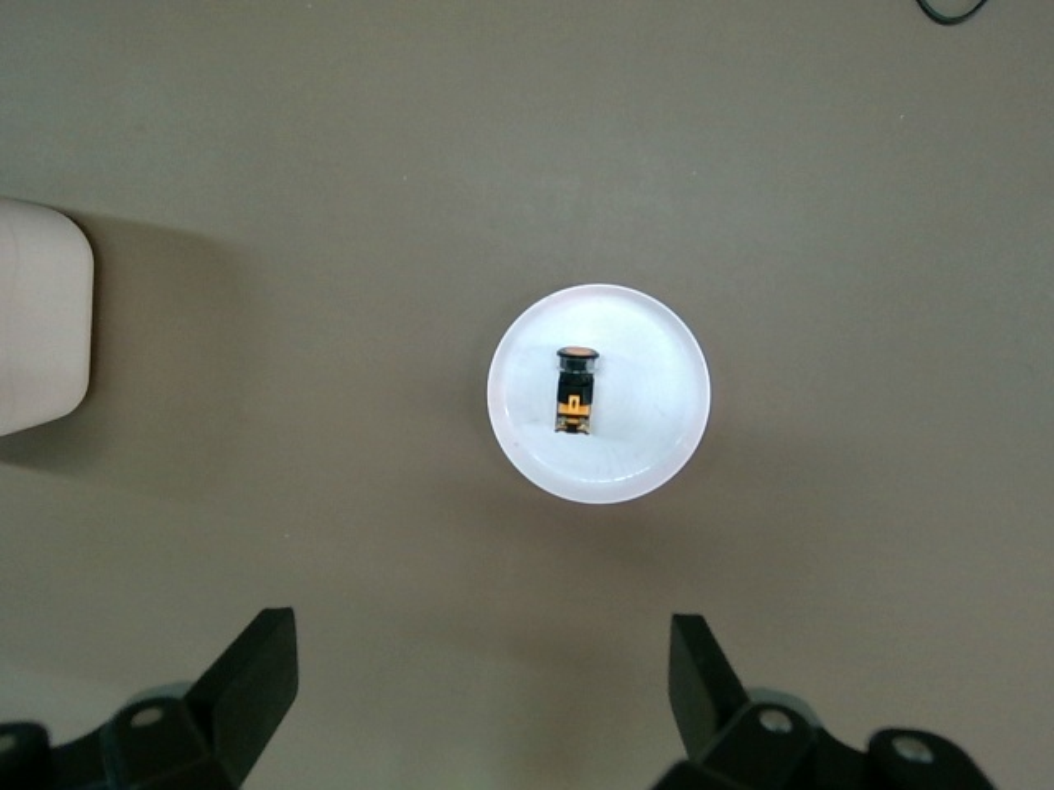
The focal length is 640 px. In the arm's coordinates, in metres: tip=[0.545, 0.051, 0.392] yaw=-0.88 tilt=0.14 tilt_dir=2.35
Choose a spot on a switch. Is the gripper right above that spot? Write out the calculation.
Switch: pixel (572, 389)
Spot straight below the gripper: (574, 414)
Offset right in the picture: about -0.002 m
Offset up in the picture: about 0.021 m
Picture right, in the arm's axes = (cos(yaw), sin(yaw)) = (cos(-0.88), sin(-0.88)) = (0.637, -0.771)
Picture up, in the arm's axes = (-sin(yaw), cos(yaw)) = (0.771, 0.637)
Move = offset right * picture right + offset up * picture up = -0.002 * (0.637, -0.771) + 0.021 * (0.771, 0.637) = (0.015, 0.015) m
Goal = tip + move = (0.545, 0.051) + (0.015, 0.015) = (0.560, 0.066) m
Distance to move = sqrt(0.015^2 + 0.015^2) = 0.021 m
Lined up (within 0.02 m)? 0.021 >= 0.02, so no
